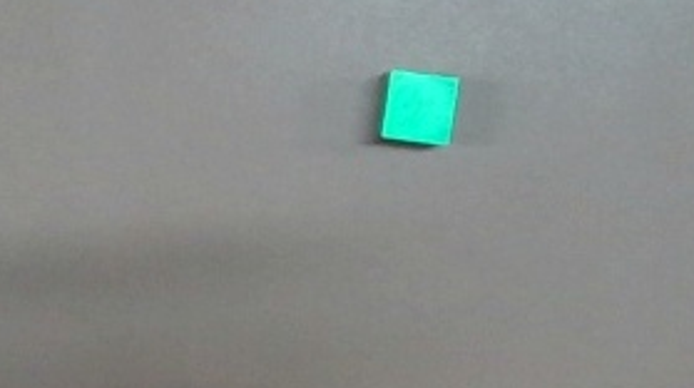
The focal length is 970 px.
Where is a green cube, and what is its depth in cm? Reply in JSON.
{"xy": [421, 100], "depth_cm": 49.8}
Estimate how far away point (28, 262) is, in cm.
55.5
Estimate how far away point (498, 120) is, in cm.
52.2
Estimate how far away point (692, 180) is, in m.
0.522
